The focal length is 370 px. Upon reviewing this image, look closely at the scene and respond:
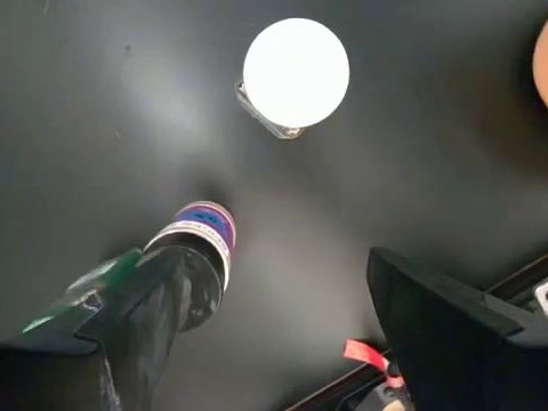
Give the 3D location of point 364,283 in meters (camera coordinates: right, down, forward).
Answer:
(0.070, 0.061, 0.293)

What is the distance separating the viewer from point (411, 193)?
0.923 feet

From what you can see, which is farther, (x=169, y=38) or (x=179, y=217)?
(x=169, y=38)

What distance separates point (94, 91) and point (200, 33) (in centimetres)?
8.6

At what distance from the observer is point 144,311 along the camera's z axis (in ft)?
0.23

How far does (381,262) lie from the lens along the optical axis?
9.9 cm

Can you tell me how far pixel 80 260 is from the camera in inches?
10.95

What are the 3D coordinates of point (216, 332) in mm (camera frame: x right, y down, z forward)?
(-47, 102, 294)

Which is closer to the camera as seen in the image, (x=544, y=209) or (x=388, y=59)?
(x=388, y=59)

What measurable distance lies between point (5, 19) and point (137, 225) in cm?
17.1

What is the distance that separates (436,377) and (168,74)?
0.24 m

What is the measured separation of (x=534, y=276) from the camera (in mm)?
288

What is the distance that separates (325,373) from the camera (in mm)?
305

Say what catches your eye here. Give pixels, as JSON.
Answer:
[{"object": "purple-banded label", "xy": [207, 217]}]

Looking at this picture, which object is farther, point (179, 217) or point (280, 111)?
point (179, 217)

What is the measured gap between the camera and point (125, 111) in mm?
260

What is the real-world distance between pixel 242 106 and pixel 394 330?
20.5cm

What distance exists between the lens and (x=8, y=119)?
0.26 metres
